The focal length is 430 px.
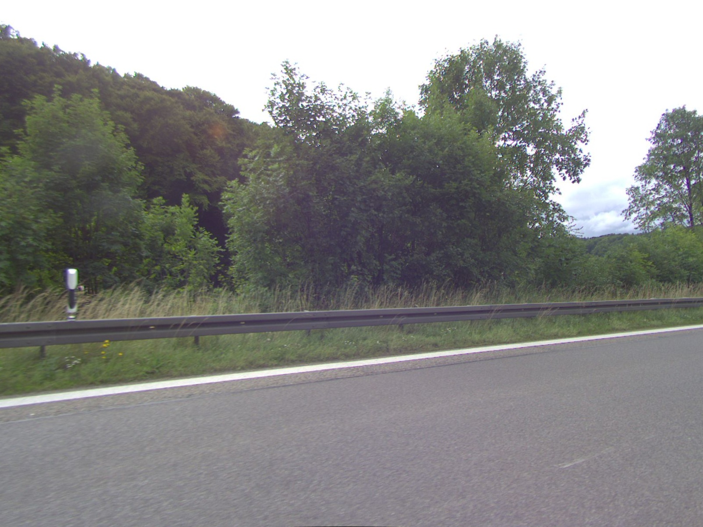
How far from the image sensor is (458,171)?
12.2 m

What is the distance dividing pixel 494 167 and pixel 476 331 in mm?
6864

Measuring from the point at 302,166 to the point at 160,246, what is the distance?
8391mm

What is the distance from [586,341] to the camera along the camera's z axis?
900 centimetres

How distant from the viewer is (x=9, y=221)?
10304 mm

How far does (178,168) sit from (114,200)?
48.7 meters

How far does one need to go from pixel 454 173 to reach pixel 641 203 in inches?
1893

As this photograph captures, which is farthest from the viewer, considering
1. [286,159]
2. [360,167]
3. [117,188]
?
[117,188]

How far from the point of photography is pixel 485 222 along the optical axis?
13584mm

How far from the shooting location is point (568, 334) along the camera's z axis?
9.74 meters

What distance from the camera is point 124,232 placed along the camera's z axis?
12264 mm

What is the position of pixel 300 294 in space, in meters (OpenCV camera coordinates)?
(-1.32, 0.78, 11.07)

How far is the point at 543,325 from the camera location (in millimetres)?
10127

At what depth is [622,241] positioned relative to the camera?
20.3 meters

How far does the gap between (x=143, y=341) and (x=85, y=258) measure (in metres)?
7.58

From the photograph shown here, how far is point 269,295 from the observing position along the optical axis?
30.1ft

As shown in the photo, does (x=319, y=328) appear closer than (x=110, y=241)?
Yes

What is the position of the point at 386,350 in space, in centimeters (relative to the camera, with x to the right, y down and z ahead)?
(62, 147, 759)

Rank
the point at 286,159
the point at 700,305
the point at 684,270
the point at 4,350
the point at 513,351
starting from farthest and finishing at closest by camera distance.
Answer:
the point at 684,270 → the point at 700,305 → the point at 286,159 → the point at 513,351 → the point at 4,350

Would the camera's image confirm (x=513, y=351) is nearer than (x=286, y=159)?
Yes

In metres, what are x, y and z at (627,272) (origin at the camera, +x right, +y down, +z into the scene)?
(10.71, 0.36, 16.89)

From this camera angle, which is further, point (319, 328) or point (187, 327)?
point (319, 328)

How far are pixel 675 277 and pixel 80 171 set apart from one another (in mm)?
22290
